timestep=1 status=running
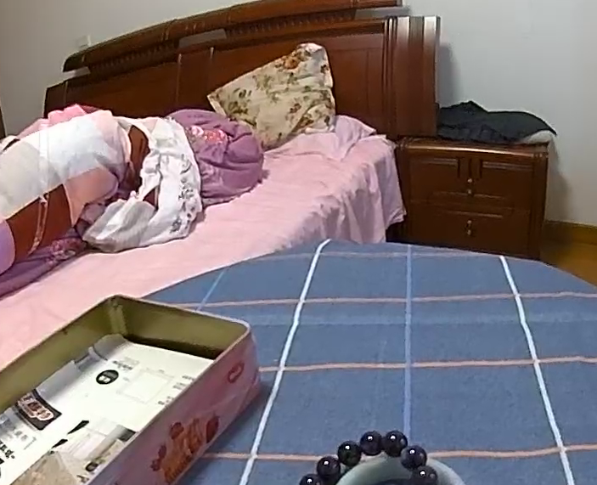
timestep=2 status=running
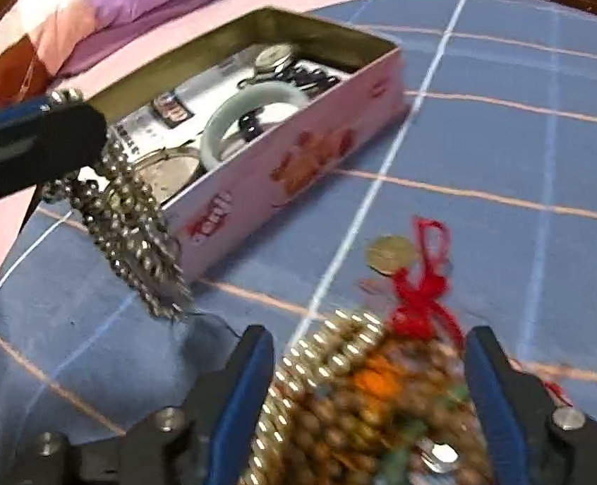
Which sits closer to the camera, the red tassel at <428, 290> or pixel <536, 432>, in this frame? pixel <536, 432>
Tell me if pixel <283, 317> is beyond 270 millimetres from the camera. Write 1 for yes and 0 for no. 0
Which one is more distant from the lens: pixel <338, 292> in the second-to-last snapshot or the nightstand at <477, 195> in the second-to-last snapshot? nightstand at <477, 195> in the second-to-last snapshot
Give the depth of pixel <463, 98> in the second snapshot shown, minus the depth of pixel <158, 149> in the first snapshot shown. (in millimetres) -1041
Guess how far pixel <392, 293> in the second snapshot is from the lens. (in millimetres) 182
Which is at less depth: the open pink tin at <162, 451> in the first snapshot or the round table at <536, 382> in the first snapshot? open pink tin
